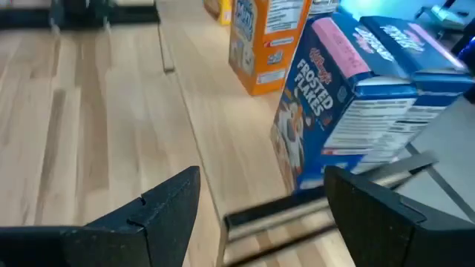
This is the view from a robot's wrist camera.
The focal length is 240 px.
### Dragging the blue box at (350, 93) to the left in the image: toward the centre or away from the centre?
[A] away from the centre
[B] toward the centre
[B]

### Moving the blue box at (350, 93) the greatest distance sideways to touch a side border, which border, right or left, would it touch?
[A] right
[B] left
[B]

